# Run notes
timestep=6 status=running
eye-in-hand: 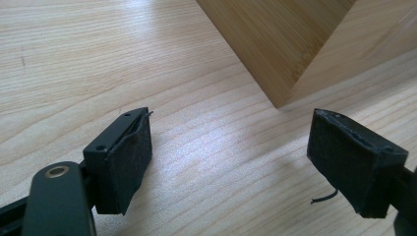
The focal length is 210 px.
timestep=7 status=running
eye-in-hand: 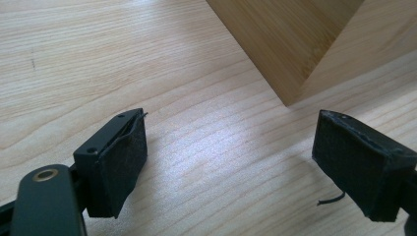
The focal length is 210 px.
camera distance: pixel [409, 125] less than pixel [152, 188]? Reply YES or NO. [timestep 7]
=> NO
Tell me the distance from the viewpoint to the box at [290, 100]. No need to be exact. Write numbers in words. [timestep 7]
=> Four inches
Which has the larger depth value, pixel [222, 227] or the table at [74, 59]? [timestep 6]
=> The table at [74, 59]
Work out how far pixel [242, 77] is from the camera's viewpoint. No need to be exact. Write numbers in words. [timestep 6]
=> Five inches
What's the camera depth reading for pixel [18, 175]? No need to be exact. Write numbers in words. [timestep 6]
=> Four inches
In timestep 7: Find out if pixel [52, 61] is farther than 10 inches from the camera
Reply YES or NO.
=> NO
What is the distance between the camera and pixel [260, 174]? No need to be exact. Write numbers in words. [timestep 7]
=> Four inches
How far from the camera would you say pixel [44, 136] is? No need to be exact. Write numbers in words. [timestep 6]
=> Four inches
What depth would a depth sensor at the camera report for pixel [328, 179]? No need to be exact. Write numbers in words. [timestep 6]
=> Three inches
